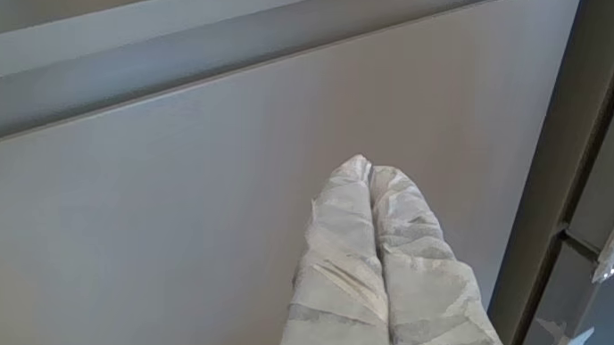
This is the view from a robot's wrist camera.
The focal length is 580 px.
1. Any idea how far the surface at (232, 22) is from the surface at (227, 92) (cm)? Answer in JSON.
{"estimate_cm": 3.5}
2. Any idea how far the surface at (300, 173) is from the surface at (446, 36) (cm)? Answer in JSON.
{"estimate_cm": 12.8}
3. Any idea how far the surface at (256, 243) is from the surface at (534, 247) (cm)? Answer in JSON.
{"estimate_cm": 36.5}
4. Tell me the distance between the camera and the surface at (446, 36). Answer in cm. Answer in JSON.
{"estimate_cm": 37.6}
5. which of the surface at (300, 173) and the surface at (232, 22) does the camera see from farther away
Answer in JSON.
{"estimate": "surface at (300, 173)"}
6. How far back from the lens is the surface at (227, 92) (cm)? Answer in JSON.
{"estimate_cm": 31.2}
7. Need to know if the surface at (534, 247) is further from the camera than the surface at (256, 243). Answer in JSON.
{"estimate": true}
